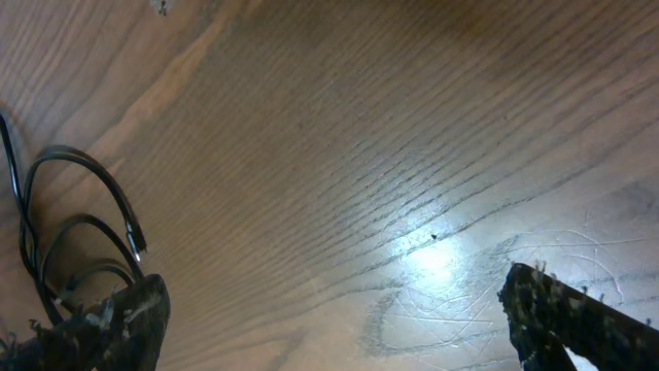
Query: what depth is the spot at column 261, row 35 at
Result: 0.185 metres
Query: how far away is the spot at column 548, row 214 from the spot at column 649, row 99
Result: 0.064 metres
Query: Let me know whether the spot at column 474, row 95 is farther from the camera than 0.3 metres.
Result: no
Query: Is the spot at column 350, row 113 in front of the spot at column 115, row 267, as seen from the camera?
Result: yes
Query: Tell which is farther away: the spot at column 649, row 99 or the spot at column 548, row 214.
Result: the spot at column 548, row 214
Query: I want to know how far the spot at column 511, row 148 is from the camera.
Result: 0.165 metres
